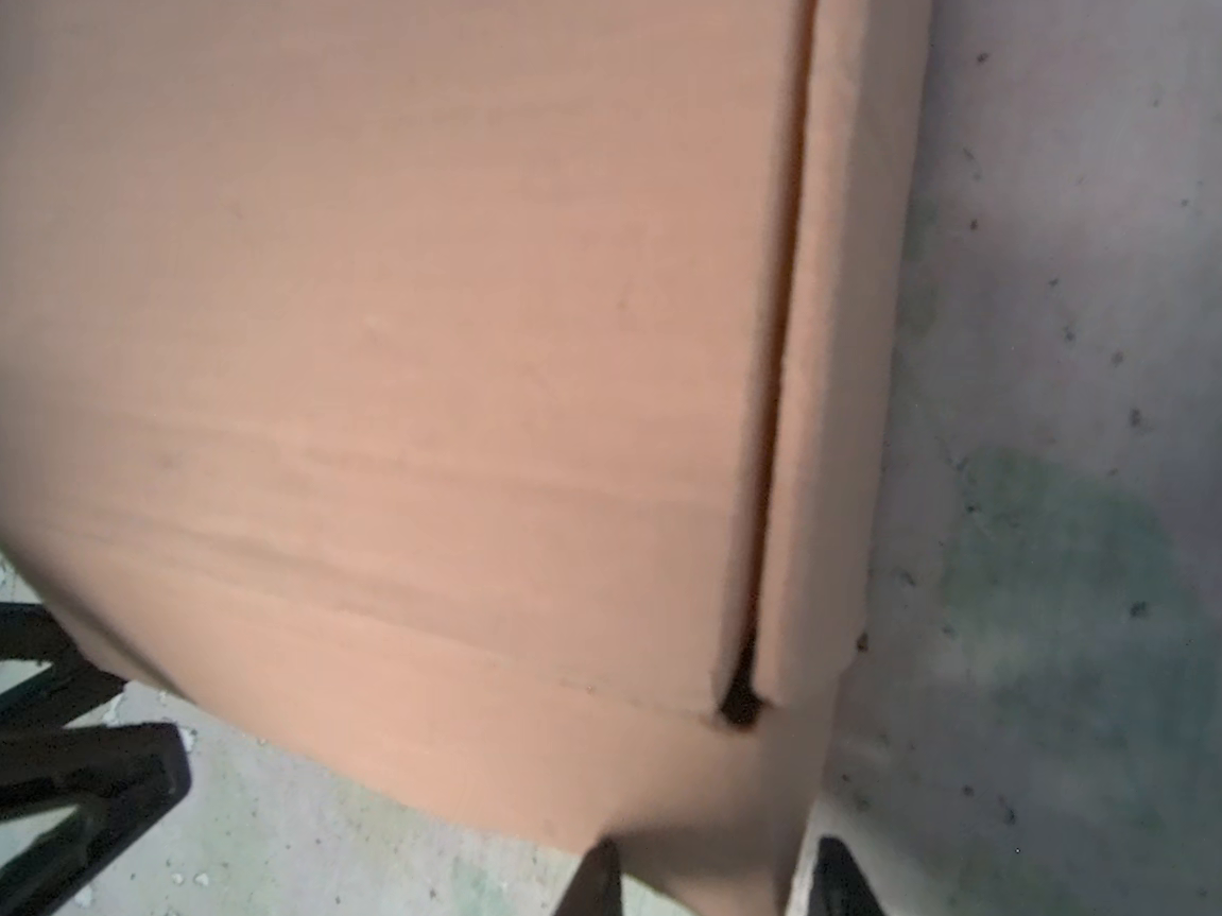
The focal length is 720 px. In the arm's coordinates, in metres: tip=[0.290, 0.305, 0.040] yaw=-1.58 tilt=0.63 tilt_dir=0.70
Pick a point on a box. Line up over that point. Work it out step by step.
Box: pixel (450, 97)
Where the gripper would land: (698, 880)
Error right in the image: about -0.024 m
Error up in the image: about 0.093 m
Image right, in the arm's axes = (cos(yaw), sin(yaw)) = (cos(-1.58), sin(-1.58)) = (-0.009, -1.000)
Image up, in the arm's axes = (-sin(yaw), cos(yaw)) = (1.000, -0.009)
Move = error right * image right + error up * image up = -0.024 * (-0.009, -1.000) + 0.093 * (1.000, -0.009) = (0.093, 0.023) m
Goal = tip + move = (0.290, 0.305) + (0.093, 0.023) = (0.383, 0.328) m
Length of the move = sqrt(0.093^2 + 0.023^2) = 0.096 m
Lined up before moving (within 0.02 m)? 0.096 >= 0.02, so no
